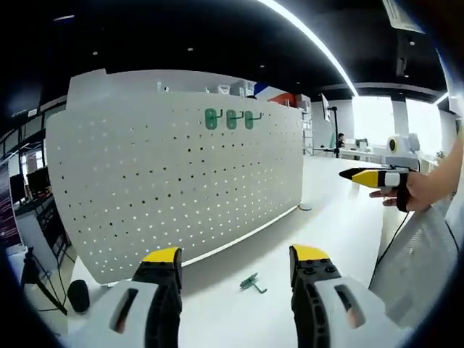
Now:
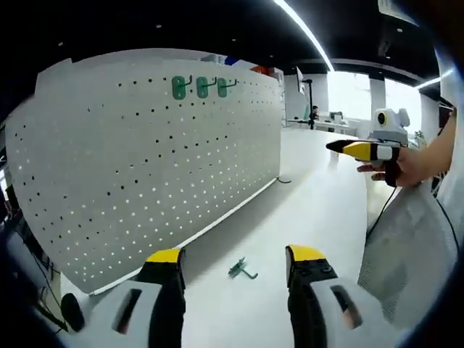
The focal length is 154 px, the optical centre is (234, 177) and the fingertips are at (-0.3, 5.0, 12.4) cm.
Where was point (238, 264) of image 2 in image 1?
[250, 278]
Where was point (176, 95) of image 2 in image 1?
[208, 125]
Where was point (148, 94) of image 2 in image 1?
[184, 122]
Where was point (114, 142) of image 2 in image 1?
[153, 159]
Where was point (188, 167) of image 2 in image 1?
[215, 189]
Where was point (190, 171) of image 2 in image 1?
[217, 193]
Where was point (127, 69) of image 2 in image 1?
[166, 98]
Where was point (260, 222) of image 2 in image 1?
[276, 246]
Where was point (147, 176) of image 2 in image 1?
[179, 192]
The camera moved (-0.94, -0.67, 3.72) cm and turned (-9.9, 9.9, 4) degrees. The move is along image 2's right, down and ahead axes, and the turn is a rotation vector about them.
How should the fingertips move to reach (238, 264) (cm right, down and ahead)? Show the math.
Same point in image 1: (250, 278)
Lens distortion: too large to triangulate
Depth by eye ≈ 24.5 cm
Right of the camera ≈ 0.8 cm
Down from the camera ≈ 15.7 cm
From the fingertips = (right, down, depth) - fingertips = (0.8, 15.7, 24.5) - (-0.3, 5.0, 12.4) = (1.1, 10.7, 12.1) cm
Between the fingers? no
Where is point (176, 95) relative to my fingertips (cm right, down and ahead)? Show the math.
Same point in image 1: (208, 125)
Lens distortion: too large to triangulate
Depth by eye ≈ 22.0 cm
Right of the camera ≈ -9.8 cm
Down from the camera ≈ -13.8 cm
From the fingertips = (right, down, depth) - fingertips = (-9.8, -13.8, 22.0) - (-0.3, 5.0, 12.4) = (-9.5, -18.8, 9.6) cm
Between the fingers? no
